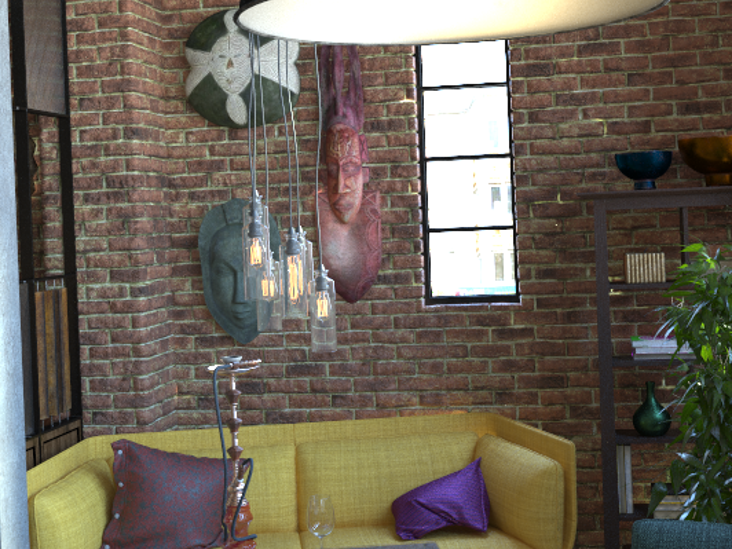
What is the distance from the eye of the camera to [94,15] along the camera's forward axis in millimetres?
5033

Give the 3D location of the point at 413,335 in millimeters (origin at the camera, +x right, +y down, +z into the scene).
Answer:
(205, 257, 5220)

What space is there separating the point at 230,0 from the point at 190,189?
2.79ft

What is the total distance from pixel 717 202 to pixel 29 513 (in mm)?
2763

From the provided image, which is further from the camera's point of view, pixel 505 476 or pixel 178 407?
pixel 178 407

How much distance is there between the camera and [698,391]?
3789 millimetres

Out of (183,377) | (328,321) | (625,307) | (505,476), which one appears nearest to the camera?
(328,321)

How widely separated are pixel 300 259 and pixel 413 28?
195 cm

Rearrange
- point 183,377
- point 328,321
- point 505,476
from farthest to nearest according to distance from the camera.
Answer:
point 183,377 > point 505,476 > point 328,321

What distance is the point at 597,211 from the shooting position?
4.70 meters

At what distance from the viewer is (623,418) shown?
200 inches

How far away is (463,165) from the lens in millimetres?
5263

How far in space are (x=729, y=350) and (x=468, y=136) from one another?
163 centimetres

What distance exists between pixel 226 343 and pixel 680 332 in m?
2.18

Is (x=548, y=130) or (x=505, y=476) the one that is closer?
(x=505, y=476)

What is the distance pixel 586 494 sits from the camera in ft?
16.8

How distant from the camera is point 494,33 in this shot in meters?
1.71

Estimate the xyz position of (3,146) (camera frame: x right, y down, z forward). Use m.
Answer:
(-1.21, -0.43, 4.02)

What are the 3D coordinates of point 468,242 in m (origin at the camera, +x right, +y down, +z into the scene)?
(0.45, -0.14, 5.28)

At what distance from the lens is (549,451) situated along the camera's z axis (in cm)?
461

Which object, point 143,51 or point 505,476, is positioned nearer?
point 505,476

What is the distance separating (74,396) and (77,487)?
2.21 ft

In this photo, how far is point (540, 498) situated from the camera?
444 cm
